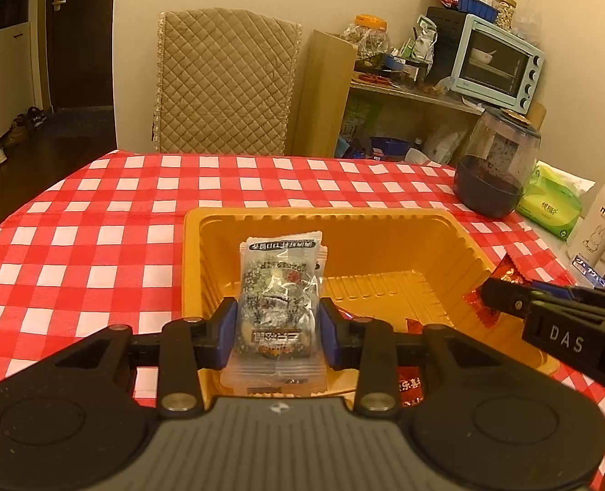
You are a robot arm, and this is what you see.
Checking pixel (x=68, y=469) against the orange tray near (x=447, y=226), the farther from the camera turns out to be the orange tray near (x=447, y=226).
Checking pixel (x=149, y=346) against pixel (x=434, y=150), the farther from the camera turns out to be pixel (x=434, y=150).
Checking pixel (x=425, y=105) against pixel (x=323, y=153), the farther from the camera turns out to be pixel (x=425, y=105).
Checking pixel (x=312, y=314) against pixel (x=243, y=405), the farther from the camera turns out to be pixel (x=312, y=314).
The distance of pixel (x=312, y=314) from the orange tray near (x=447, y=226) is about 10.0 inches.
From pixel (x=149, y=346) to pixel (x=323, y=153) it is 40.6 inches.
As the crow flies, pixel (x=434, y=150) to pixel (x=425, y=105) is 8.3 inches.
